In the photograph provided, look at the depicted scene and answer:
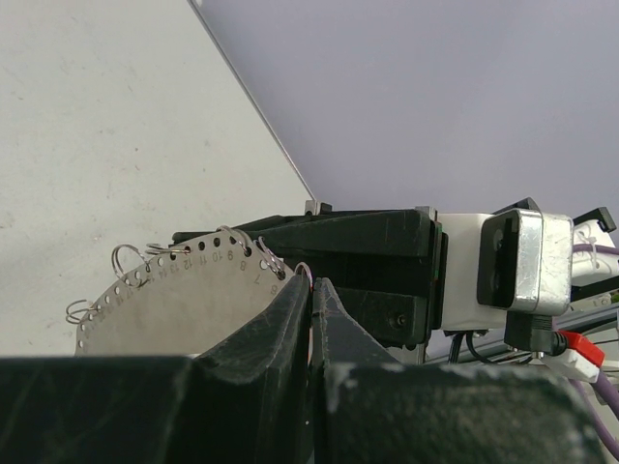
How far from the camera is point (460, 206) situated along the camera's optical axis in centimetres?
79.2

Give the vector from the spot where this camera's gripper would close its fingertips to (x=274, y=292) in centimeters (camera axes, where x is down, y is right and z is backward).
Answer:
(0.6, -1.5, -2.5)

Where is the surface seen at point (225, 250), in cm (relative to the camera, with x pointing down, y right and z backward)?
(0.8, -3.6, -18.5)

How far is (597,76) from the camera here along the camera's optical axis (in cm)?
64.5

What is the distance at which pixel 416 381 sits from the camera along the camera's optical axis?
32 millimetres

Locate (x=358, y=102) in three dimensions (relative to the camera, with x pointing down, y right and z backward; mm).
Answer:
(-247, 95, -803)

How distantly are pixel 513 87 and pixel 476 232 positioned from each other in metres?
0.60

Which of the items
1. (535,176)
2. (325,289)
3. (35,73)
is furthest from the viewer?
(535,176)

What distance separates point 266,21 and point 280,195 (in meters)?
0.35

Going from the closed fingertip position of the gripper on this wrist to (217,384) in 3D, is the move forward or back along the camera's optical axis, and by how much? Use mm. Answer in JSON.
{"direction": "back", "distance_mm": 107}

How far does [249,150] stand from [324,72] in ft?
0.73

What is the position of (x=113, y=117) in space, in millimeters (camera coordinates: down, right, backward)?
(-149, -254, -554)

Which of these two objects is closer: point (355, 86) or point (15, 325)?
point (15, 325)

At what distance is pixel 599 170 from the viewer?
27.58 inches

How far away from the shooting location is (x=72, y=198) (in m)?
0.46

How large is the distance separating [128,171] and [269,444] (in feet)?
1.74

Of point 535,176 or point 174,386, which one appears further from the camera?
point 535,176

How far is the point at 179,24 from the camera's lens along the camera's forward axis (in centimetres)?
75.0

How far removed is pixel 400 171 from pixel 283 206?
0.24 meters

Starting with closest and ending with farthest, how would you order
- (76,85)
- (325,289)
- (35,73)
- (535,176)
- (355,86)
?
(325,289) < (35,73) < (76,85) < (535,176) < (355,86)

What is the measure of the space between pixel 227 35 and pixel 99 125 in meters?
0.44

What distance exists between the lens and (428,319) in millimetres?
196

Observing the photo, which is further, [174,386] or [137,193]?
[137,193]

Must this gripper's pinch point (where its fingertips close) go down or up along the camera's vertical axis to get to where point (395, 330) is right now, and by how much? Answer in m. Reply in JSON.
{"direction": "down", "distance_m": 0.027}

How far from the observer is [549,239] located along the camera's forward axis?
6.59 inches

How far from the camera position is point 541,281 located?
162 millimetres

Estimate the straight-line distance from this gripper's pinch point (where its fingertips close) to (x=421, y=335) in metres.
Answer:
0.07
